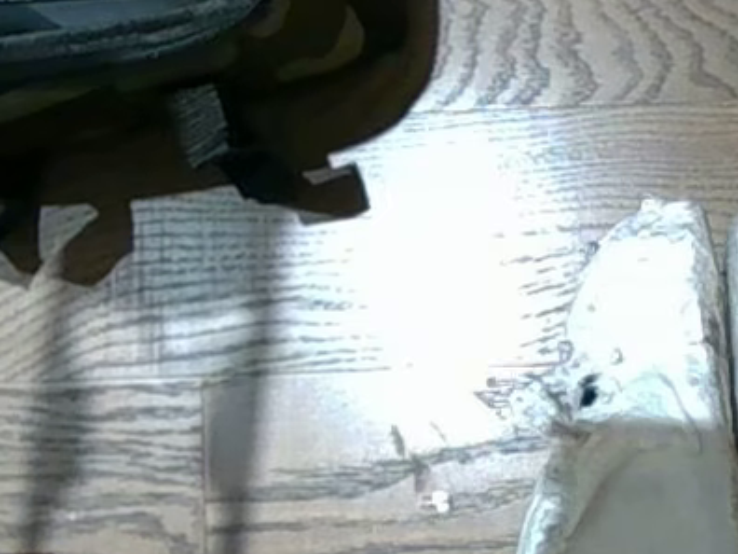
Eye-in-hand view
Say the depth of the point at (x=379, y=17). Use millimetres. Just the number.
614
What is the Euclidean distance between the point at (x=401, y=40) and the point at (x=155, y=331) in millimetres? Just the number.
196
So how far away from us is the point at (x=526, y=347) in this picture in millimetres? Just the number.
606
Say how far the point at (x=185, y=30) is from the point at (x=105, y=297). Use millimetres. Just the number.
204
Along the viewing direction, how far away is the point at (x=185, y=30) in millimetres? Just the number.
500
distance the point at (x=561, y=265) and the point at (x=526, y=347)
Use millimetres. Just the number.
45
Along the viewing direction, how far away is the point at (x=401, y=40) in millimetres? Just the number.
639
How far away does the point at (x=561, y=265) sit from the point where this was shot in millimetres? Just the number.
607
